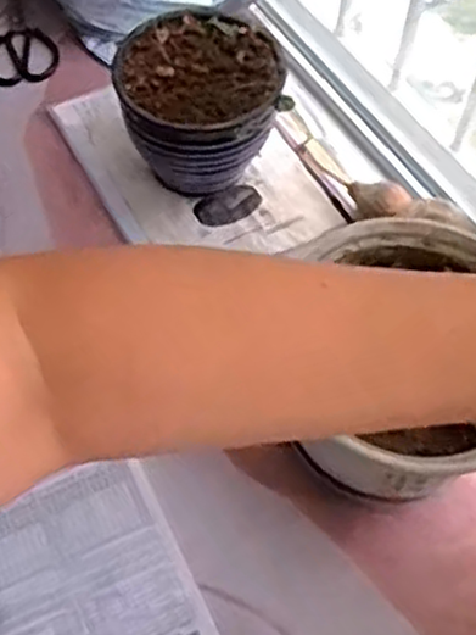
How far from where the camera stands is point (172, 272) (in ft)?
1.02

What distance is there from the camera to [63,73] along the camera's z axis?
109.7cm

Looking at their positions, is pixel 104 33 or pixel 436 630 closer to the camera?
pixel 436 630

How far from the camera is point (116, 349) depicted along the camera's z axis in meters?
0.30

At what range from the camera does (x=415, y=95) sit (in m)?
1.11

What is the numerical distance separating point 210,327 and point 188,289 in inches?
0.65

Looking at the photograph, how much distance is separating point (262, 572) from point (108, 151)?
54.8 centimetres

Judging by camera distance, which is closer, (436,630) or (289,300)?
(289,300)

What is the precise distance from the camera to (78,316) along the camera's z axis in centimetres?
30.2

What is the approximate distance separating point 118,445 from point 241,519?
0.49m

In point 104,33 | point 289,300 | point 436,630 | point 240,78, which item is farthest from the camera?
point 104,33

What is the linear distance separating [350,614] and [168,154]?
1.592 feet

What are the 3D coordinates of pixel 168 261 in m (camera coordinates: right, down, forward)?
(-0.026, -0.021, 0.313)

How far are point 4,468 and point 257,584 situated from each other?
0.52 m

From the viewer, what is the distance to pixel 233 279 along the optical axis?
30.7cm

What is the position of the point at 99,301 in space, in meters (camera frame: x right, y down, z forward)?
(-0.050, -0.006, 0.304)

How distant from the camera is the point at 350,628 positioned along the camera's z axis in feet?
2.55

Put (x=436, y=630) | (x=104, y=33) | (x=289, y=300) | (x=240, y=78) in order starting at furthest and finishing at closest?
(x=104, y=33)
(x=240, y=78)
(x=436, y=630)
(x=289, y=300)

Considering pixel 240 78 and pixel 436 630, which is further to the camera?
pixel 240 78

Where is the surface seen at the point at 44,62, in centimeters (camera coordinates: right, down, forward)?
(-26.2, -34.4, 111.9)

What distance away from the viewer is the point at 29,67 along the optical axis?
110.9 centimetres

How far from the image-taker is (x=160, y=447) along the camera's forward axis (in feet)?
1.13

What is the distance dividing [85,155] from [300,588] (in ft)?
1.92
